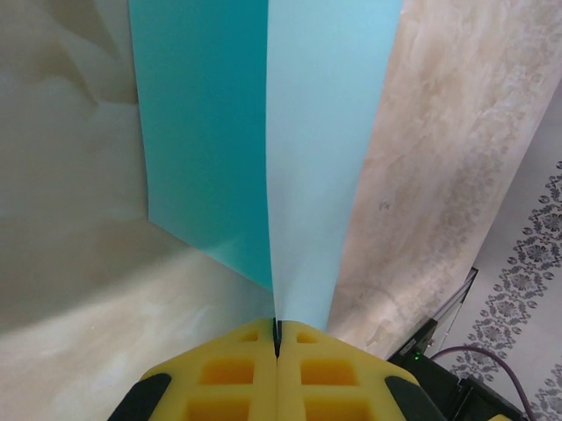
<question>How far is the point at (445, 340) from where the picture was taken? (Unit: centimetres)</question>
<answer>71.1</answer>
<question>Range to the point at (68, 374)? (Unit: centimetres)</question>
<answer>9.6</answer>
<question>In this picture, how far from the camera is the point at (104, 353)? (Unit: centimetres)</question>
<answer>10.2</answer>
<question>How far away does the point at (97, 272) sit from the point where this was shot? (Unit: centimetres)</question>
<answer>9.0</answer>
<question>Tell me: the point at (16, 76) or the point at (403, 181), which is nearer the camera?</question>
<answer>point at (16, 76)</answer>
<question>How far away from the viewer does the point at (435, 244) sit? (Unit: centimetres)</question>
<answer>33.3</answer>
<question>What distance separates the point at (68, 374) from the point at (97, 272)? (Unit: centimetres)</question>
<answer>3.3</answer>
